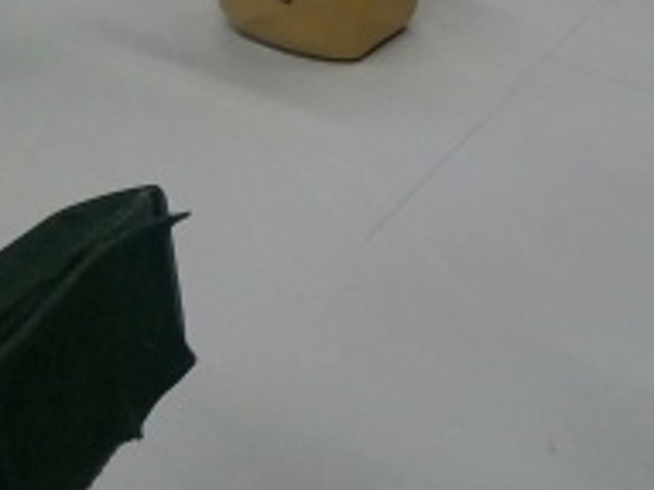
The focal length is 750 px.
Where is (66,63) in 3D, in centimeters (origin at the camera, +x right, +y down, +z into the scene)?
(-9.9, -7.2, 31.3)

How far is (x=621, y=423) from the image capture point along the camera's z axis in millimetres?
170

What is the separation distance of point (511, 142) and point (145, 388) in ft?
0.649

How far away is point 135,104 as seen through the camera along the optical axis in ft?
0.941

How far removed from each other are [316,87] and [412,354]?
0.445ft

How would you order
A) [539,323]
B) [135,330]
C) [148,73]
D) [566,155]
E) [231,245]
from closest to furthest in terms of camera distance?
[135,330] → [539,323] → [231,245] → [566,155] → [148,73]

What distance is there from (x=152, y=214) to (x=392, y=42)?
9.84 inches

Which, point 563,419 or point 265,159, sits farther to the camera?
point 265,159

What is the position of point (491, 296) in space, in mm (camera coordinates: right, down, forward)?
(46, 14, 203)

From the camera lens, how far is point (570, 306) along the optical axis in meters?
0.198

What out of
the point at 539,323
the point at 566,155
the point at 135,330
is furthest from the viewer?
the point at 566,155

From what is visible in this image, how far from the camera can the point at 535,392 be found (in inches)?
7.02

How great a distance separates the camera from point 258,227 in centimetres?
23.0

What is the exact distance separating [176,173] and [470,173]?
0.313 ft

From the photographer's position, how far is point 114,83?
0.299 metres

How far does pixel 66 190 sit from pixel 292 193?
0.226ft

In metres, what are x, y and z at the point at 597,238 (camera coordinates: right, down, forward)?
(0.083, -0.002, 0.218)

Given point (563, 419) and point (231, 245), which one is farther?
point (231, 245)

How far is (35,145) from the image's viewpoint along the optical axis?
26.9 centimetres

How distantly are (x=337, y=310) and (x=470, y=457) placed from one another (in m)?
0.056

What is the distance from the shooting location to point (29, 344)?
0.222ft

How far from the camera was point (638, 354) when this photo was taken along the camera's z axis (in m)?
0.184
